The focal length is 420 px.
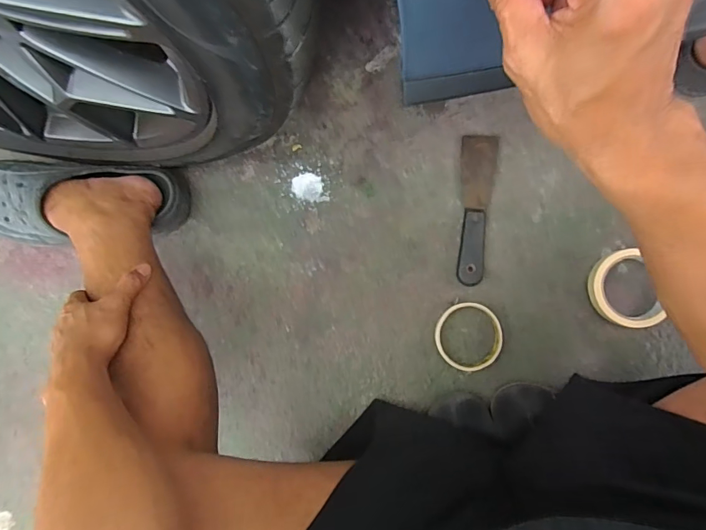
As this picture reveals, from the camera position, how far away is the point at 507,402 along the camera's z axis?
1.753ft

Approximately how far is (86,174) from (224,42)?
0.38 meters

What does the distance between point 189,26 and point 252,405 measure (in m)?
0.46

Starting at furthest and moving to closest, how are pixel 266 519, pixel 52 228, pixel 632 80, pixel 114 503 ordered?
pixel 52 228
pixel 266 519
pixel 114 503
pixel 632 80

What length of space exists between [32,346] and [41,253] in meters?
0.14

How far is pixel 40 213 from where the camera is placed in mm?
514

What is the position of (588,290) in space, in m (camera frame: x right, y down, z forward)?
(0.301, 0.033, 0.543)

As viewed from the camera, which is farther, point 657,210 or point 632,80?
point 657,210

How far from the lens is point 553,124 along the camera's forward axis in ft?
0.77

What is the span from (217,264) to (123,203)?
137 millimetres

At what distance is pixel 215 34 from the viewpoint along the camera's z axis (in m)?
0.26

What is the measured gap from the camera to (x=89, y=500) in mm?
290

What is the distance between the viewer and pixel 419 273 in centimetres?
56.9

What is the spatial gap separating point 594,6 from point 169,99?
1.142 feet

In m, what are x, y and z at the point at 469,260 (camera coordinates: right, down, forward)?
(0.150, -0.006, 0.549)

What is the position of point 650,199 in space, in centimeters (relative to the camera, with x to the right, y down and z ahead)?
(16.1, -3.6, 23.0)

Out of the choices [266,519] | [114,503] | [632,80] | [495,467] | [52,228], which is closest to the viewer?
[632,80]

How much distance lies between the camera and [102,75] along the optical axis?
14.78 inches

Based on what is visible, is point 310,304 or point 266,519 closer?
point 266,519

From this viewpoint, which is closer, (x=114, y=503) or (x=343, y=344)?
(x=114, y=503)

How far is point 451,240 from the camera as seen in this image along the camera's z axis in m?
0.56

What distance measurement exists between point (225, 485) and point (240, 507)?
0.074ft

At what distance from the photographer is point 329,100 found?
0.59m
